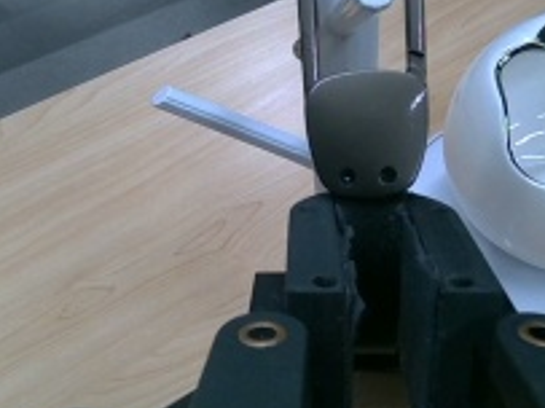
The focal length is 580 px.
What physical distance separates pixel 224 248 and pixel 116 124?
0.142m

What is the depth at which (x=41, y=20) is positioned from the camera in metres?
1.737

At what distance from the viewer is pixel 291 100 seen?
42.4 cm

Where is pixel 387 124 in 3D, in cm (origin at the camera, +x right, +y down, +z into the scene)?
(2.1, -1.5, 10.6)

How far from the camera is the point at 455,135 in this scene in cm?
27.5

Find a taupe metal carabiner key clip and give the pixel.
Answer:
[363,89]

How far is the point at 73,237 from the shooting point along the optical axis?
0.353m

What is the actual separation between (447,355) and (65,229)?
31.6 cm

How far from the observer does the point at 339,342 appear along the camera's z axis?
79mm

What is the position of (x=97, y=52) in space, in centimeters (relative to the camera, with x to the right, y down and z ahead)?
(-46.7, -40.9, 160.5)

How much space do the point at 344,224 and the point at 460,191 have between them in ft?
0.641

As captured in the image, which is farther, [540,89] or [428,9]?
[428,9]

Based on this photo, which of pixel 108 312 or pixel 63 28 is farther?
pixel 63 28

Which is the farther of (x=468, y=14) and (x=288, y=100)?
(x=468, y=14)

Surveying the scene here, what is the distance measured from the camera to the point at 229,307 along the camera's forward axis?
1.020ft

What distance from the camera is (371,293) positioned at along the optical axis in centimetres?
10.4

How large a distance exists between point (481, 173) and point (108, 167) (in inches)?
9.52

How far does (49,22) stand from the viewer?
172.7 centimetres
